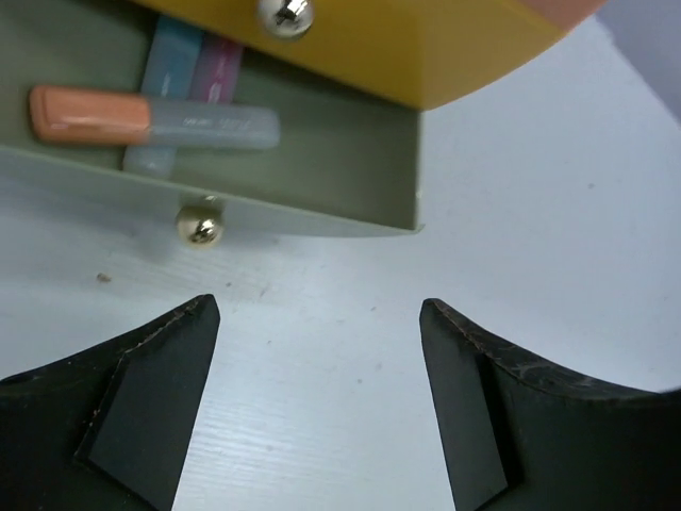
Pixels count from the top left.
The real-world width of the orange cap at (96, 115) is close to 2.4 cm.
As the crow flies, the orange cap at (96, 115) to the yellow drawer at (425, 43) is 14.8 cm.
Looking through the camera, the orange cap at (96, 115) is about 18.8 cm away.
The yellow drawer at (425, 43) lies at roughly 17.1 cm from the camera.
